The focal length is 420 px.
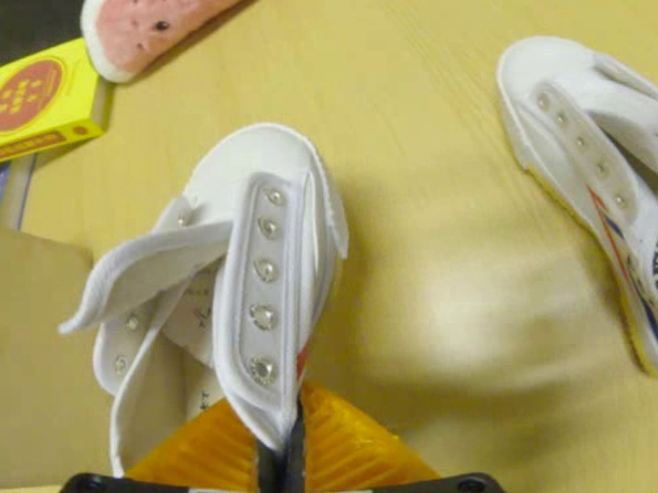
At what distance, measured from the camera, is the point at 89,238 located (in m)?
0.397

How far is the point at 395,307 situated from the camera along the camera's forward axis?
0.851 feet

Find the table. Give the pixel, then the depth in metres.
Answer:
(440,43), 0.293 metres

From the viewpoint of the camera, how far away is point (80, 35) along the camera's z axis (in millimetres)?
579

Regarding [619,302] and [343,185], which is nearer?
[619,302]

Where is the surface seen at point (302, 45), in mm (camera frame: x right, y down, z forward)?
(-22, -213, 349)

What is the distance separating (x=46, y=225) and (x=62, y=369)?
25.6cm

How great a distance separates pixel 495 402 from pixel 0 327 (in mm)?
348

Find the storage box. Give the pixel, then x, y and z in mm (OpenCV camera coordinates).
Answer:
[1,357], at (-240, 108, 235)

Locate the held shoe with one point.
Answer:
[230, 266]

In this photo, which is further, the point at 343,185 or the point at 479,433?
the point at 343,185

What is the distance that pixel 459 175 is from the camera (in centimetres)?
26.4

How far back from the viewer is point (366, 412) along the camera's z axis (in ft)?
0.813

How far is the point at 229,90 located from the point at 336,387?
31.3cm

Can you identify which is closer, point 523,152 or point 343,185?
point 523,152

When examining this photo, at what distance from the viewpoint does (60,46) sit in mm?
447

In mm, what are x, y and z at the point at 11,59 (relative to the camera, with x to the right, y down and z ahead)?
(-610, -392, 557)

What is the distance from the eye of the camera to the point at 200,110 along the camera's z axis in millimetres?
379

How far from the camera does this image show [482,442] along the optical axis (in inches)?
8.45

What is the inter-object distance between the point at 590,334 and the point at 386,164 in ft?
0.618
